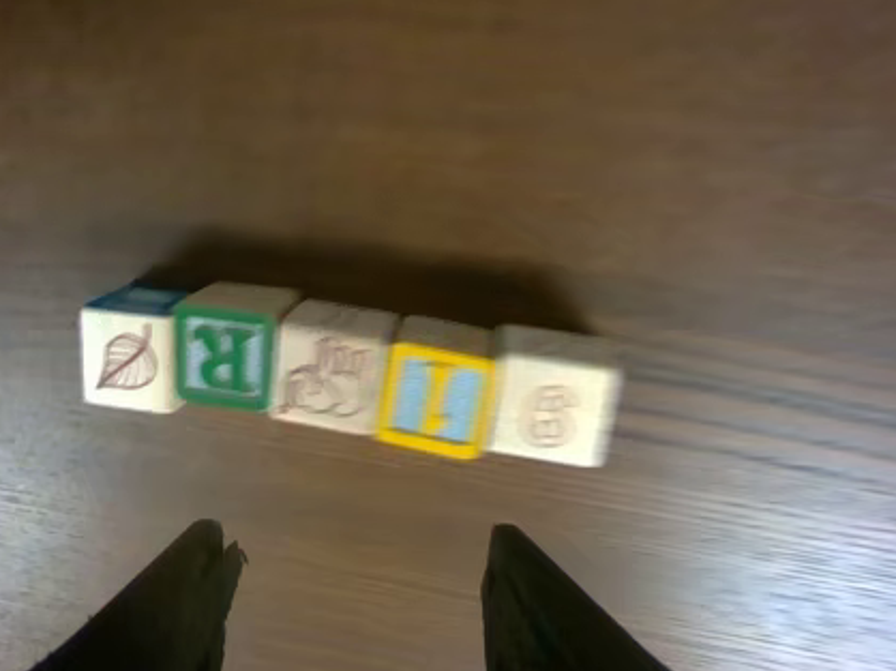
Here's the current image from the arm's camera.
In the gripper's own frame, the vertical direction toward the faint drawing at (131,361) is down.
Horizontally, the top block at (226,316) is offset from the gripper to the left.
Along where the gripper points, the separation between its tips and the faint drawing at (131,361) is 10.8 cm.
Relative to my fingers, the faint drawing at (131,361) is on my left.
